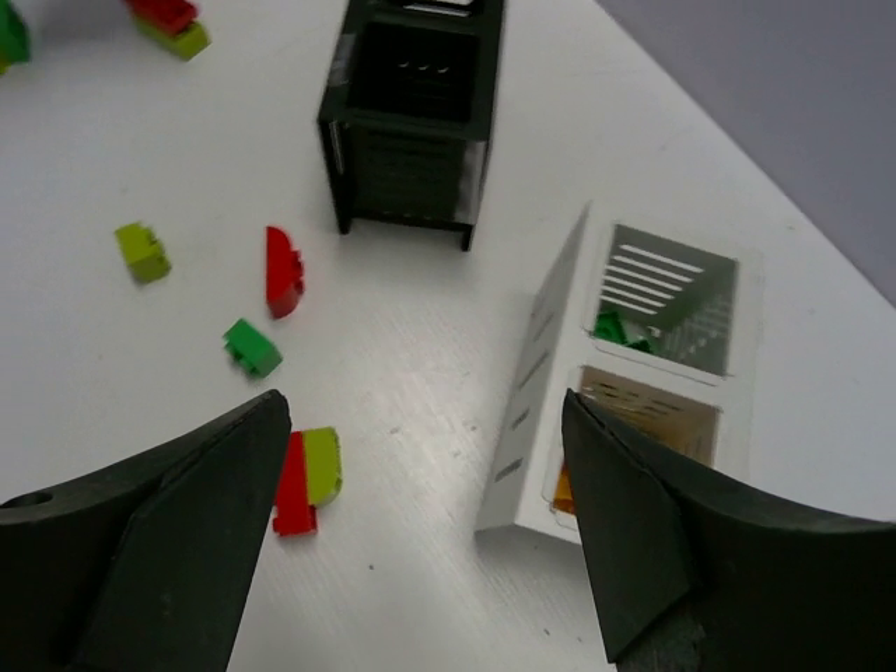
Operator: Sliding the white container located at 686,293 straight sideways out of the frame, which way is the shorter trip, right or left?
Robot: Right.
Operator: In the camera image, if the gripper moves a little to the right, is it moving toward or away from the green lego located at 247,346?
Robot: Away from.
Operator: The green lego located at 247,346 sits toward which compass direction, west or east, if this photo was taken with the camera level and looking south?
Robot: East.
